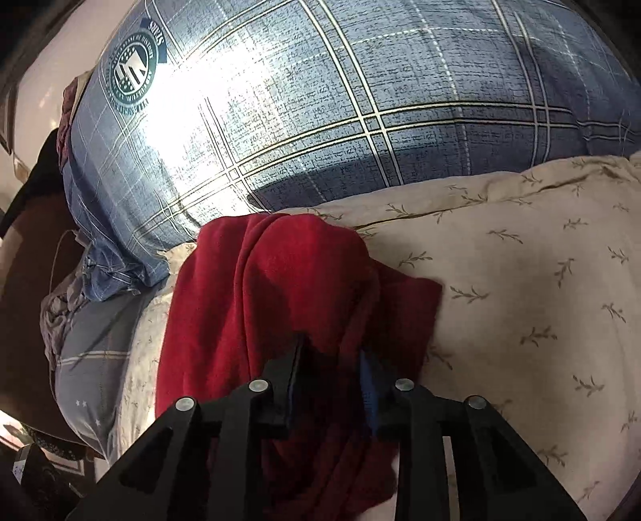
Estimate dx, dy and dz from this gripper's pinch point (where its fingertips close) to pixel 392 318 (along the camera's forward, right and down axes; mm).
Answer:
(9, 37, -9)

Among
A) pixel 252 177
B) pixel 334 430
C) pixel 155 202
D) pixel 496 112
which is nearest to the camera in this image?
pixel 334 430

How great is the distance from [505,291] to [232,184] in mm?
279

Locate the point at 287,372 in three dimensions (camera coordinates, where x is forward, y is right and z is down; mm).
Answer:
(84, -14, 36)

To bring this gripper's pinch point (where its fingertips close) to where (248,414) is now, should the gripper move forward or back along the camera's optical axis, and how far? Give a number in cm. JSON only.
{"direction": "back", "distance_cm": 6.9}

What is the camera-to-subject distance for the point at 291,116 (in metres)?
0.19

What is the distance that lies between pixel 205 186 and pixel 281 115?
0.443 feet

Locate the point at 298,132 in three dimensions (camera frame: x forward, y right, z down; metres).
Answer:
(0.201, -0.026, -0.128)

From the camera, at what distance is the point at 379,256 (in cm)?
18.9

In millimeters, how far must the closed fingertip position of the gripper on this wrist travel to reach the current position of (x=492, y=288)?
107

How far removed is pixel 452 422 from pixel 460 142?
20.8cm

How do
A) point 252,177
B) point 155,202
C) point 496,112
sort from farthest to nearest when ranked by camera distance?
point 155,202 > point 252,177 > point 496,112

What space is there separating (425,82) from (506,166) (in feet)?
0.35

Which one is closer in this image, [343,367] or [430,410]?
[430,410]

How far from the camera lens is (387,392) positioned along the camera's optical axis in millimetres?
75

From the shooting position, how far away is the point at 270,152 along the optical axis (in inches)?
8.68

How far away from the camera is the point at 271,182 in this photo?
0.25 m

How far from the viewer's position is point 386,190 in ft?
0.73

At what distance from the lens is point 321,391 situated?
0.10 meters

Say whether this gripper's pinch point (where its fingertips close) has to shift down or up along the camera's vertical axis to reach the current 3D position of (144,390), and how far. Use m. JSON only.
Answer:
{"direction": "down", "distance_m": 0.134}

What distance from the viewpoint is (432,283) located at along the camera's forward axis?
14.9 cm

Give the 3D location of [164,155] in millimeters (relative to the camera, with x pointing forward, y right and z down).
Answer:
(244, -211, -152)

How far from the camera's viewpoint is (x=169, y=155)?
24.3 cm

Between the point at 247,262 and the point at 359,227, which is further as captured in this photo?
the point at 359,227

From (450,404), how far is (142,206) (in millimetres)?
441

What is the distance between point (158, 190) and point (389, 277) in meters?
0.33

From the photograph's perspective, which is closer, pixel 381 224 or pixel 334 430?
pixel 334 430
